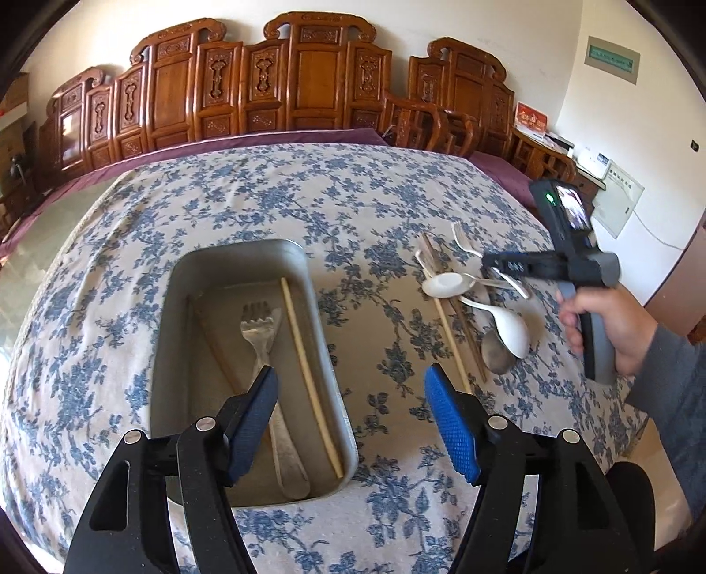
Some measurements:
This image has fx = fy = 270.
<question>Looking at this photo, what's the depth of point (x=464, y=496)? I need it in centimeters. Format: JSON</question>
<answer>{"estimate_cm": 15.6}</answer>
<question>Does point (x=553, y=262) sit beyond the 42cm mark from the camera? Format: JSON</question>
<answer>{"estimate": false}</answer>
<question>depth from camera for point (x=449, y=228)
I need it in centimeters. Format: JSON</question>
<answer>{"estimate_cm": 39.3}</answer>
